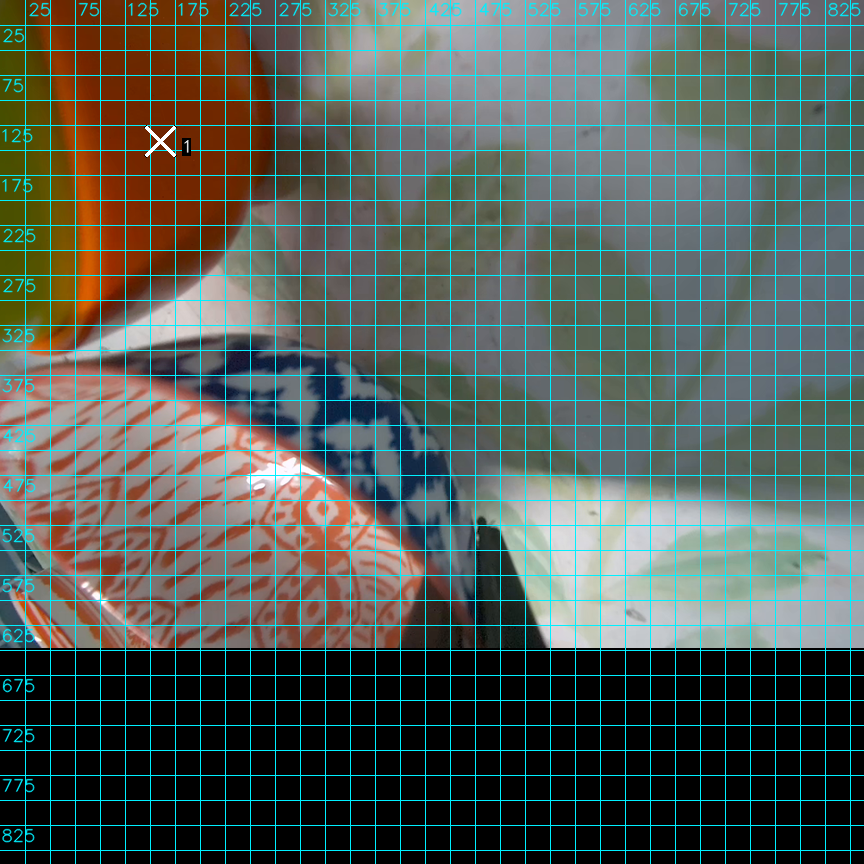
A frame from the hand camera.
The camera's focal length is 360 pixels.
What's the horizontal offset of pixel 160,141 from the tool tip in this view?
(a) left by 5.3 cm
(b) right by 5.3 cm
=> a
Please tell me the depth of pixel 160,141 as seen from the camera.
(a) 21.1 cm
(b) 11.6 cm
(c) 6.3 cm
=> c
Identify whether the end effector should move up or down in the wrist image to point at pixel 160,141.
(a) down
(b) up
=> b
